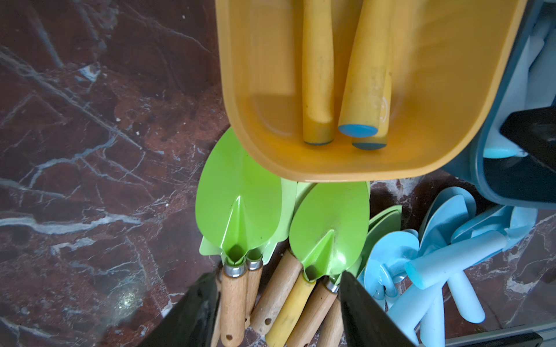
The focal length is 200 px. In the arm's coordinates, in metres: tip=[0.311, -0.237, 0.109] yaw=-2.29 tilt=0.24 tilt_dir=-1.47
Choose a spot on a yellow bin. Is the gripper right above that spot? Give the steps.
Yellow bin: at (454, 38)
Where the gripper would land: (263, 212)
Offset right in the image: about 0.137 m
Offset up in the image: about 0.121 m
Image right, in the arm's axes = (cos(yaw), sin(yaw)) = (cos(-2.29), sin(-2.29)) = (-0.659, -0.752)
Image up, in the arm's axes = (-sin(yaw), cos(yaw)) = (0.752, -0.659)
Move = offset right * image right + offset up * image up = 0.137 * (-0.659, -0.752) + 0.121 * (0.752, -0.659) = (0.001, -0.183) m
Goal = tip + move = (0.311, -0.237) + (0.001, -0.183) = (0.312, -0.420) m
Distance to move = sqrt(0.001^2 + (-0.183)^2) = 0.183 m
Lined up (within 0.02 m)? 0.183 >= 0.02, so no
